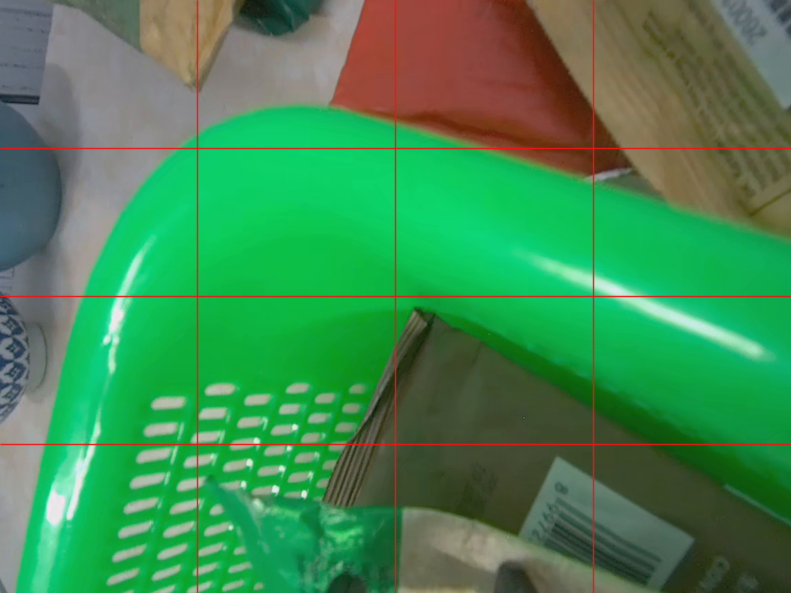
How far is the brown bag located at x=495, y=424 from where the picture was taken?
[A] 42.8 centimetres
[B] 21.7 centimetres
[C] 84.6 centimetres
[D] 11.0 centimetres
[D] 11.0 centimetres
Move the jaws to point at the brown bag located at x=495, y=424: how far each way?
1.5 centimetres right / 1.8 centimetres up
